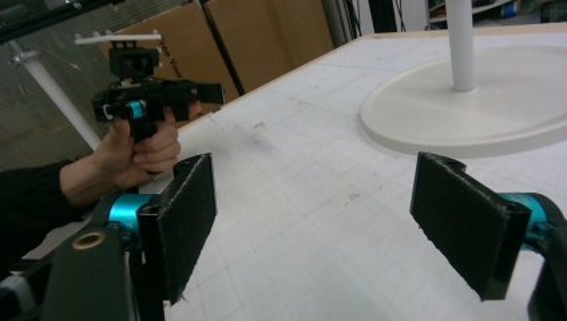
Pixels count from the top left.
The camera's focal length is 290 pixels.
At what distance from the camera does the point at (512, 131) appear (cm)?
20.9 cm

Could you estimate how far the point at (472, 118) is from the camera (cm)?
24.2 cm

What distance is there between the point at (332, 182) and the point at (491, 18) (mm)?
2866 mm

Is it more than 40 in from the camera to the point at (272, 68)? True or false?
true

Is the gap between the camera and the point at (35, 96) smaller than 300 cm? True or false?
true

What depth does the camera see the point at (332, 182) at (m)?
0.259 m

